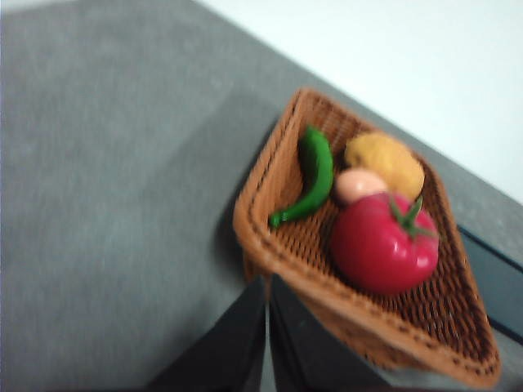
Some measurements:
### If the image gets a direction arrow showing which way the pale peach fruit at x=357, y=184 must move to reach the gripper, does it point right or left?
left

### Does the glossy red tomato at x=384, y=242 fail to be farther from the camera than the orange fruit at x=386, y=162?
yes

